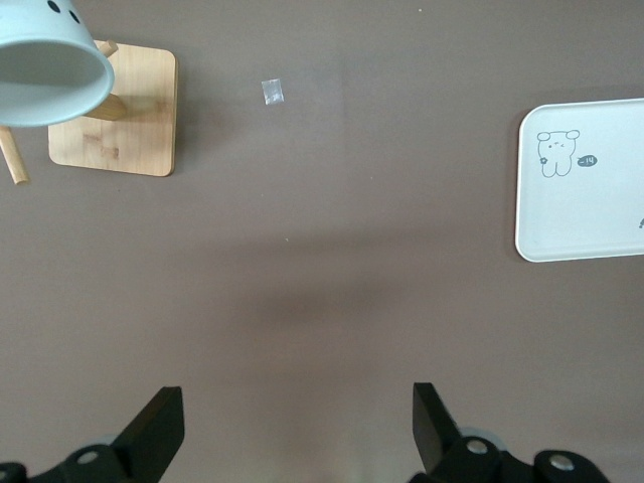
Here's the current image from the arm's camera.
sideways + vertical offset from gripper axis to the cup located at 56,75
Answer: 20.1 cm left, 18.3 cm up
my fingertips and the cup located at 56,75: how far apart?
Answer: ~31.3 cm
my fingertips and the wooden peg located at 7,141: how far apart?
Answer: ~29.8 cm
